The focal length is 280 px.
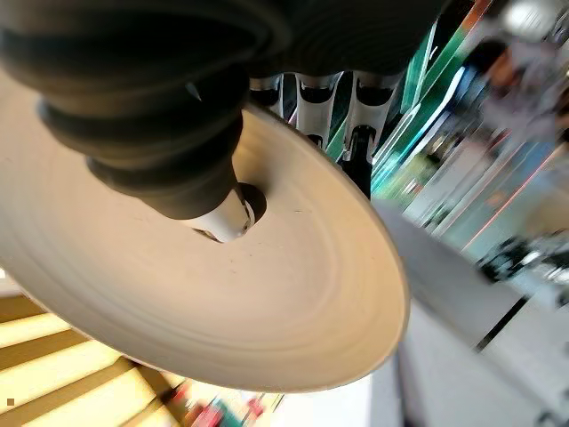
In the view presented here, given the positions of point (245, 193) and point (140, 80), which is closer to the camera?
point (140, 80)

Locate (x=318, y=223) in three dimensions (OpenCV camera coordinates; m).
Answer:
(0.020, -0.001, 0.118)

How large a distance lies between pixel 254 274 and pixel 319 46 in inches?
5.10

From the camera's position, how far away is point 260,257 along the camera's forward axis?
0.523 ft

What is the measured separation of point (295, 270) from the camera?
0.157 metres

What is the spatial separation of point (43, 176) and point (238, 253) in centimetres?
10.4

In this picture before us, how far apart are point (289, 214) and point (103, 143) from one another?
0.084 m

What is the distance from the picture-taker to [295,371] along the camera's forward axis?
0.646 feet

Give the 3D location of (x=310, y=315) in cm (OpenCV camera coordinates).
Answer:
(2.5, 5.6, 17.8)

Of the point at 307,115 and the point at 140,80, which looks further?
the point at 307,115

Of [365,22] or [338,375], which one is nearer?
[365,22]

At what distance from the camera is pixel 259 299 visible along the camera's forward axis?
18.4cm

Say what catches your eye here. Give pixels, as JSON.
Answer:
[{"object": "plate", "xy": [266, 293]}]

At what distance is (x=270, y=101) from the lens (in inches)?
4.81

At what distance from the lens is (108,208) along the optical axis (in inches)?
6.15

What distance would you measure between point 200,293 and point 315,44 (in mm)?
164

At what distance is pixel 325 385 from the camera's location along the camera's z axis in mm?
186

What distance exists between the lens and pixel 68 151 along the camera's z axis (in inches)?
4.99
